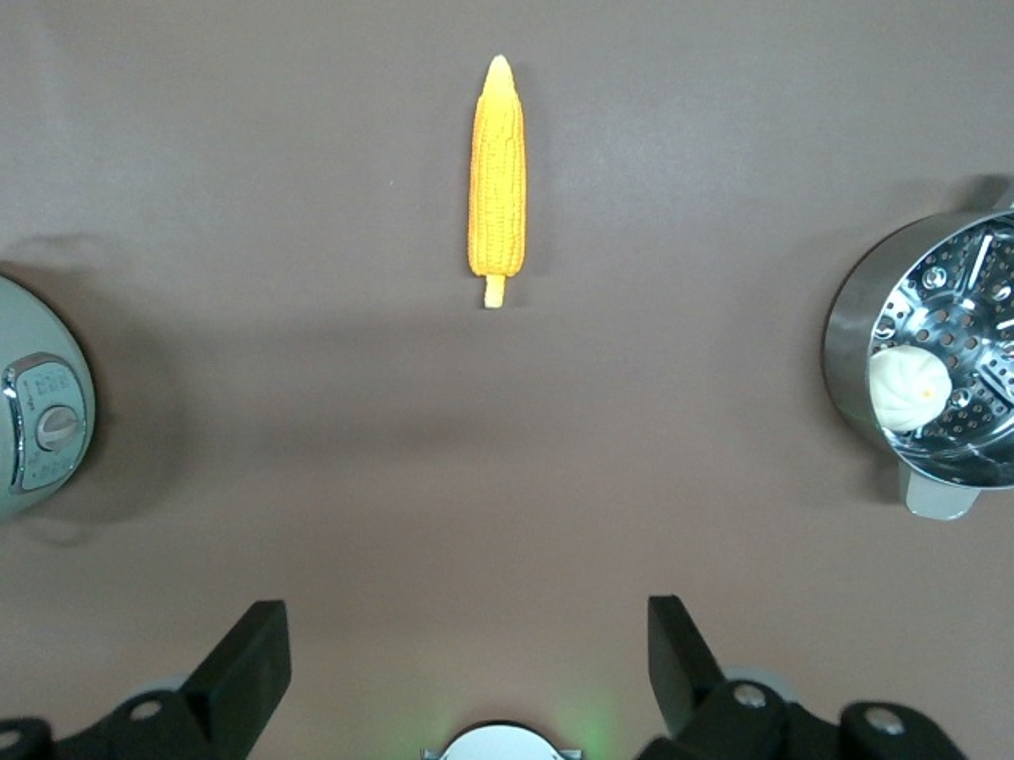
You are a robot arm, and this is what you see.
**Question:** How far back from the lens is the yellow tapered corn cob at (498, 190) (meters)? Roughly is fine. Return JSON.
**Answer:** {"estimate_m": 0.51}

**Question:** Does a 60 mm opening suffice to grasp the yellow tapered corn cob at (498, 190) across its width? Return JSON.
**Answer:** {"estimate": true}

